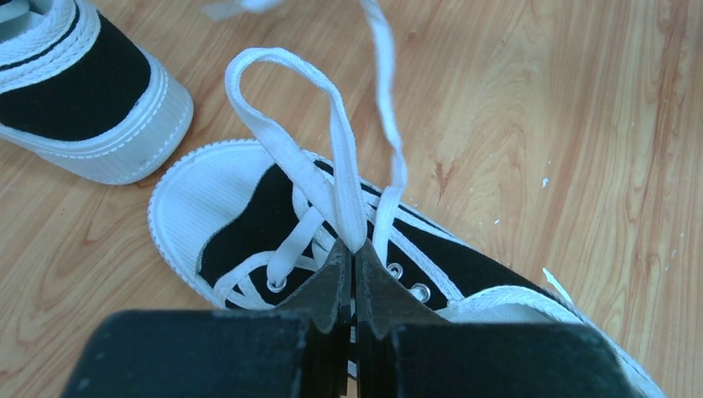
Q1. My fingers vs the shoe at (96, 107): how far apart, left to right? Roughly is fine.
A1. Left by 12 cm.

Q2. Determine the left-right offset of the black-and-white sneaker at (254, 203) from the fingertips. Roughly is fine.
A2. Left by 5 cm.

Q3. Distance of the shoe at (96, 107) from the lens? Roughly is fine.
A3. Approximately 16 cm.

